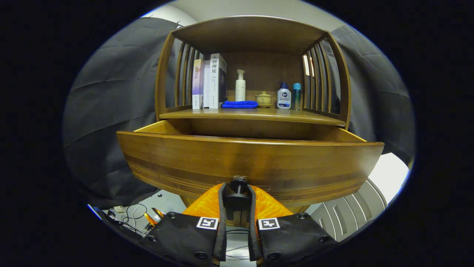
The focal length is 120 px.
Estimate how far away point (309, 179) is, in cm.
14.1
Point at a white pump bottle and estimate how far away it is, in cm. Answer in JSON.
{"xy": [240, 86], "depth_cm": 46.7}
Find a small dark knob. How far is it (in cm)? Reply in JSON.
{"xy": [238, 182], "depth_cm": 13.9}
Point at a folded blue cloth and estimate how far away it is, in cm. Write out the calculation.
Pixel: (239, 105)
Endpoints: (221, 105), (257, 104)
Size in the image = √((257 - 221)² + (105 - 104)²) = 36 px
Actual size ≈ 13.6 cm
Depth = focal length × actual size / size in the image = 120 × 13.6 / 36 = 45.3 cm
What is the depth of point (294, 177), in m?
0.141
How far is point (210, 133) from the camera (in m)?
0.453
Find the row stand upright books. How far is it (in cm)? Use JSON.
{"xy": [213, 81], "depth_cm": 40.5}
